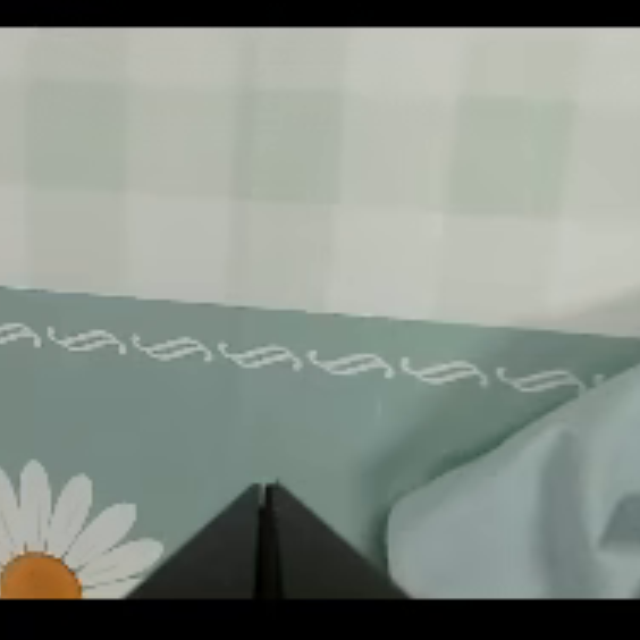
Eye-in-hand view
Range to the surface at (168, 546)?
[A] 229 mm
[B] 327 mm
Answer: B
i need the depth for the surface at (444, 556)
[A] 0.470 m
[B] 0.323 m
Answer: B
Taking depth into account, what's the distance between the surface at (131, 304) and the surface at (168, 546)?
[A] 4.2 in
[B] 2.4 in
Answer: A
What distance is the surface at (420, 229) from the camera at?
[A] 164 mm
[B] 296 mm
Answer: B
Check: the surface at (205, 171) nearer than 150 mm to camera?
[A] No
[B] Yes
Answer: A
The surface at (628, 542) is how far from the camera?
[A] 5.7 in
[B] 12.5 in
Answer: B
